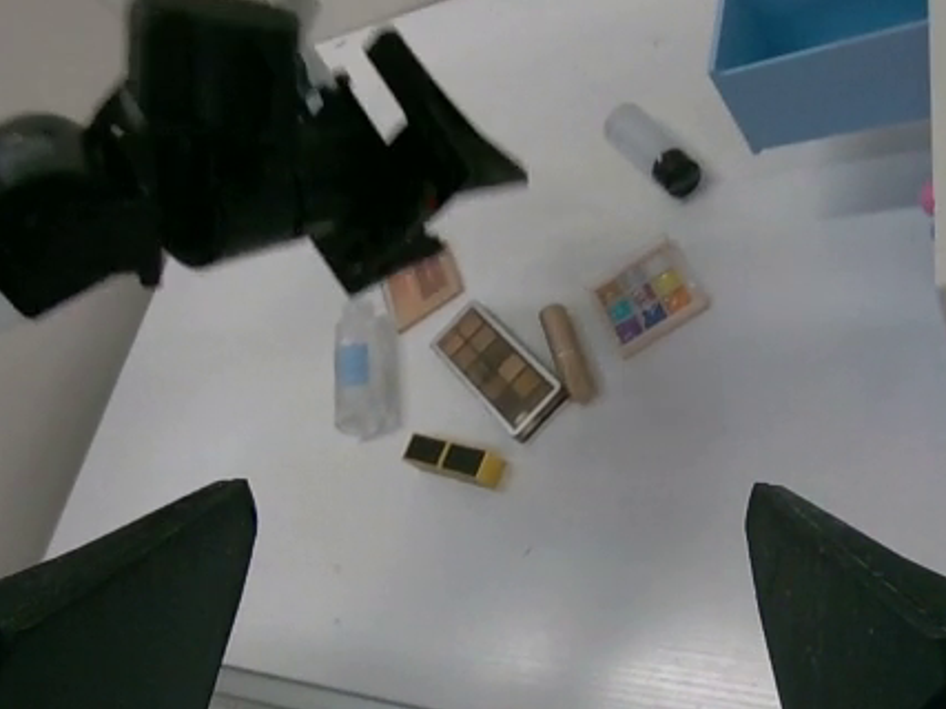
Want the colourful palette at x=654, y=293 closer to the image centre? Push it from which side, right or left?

right

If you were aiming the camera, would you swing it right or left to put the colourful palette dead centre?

right

